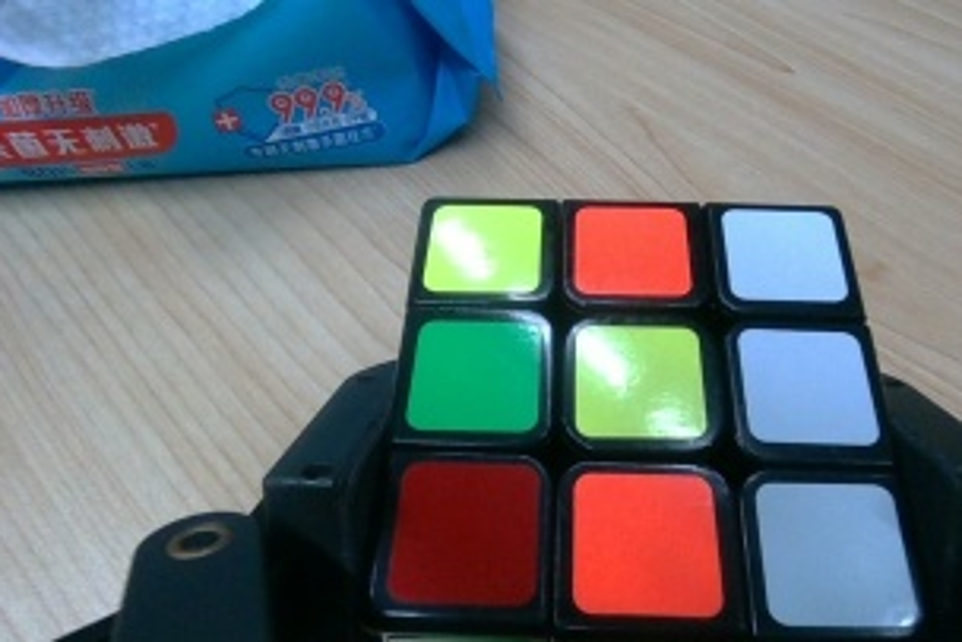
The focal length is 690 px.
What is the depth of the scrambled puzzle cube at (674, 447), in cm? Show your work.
Physical span ~ 4.8 cm
Opposite edges: (393, 442), (890, 451)
Apparent span = sqrt((890 - 393)**2 + (451 - 442)**2) = 497 px
Distance = focal length * physical span / apparent span = 690 * 4.8 / 497 = 6.7 cm
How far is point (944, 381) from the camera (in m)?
0.17
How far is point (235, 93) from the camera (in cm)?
18.1
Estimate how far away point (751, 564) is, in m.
0.06
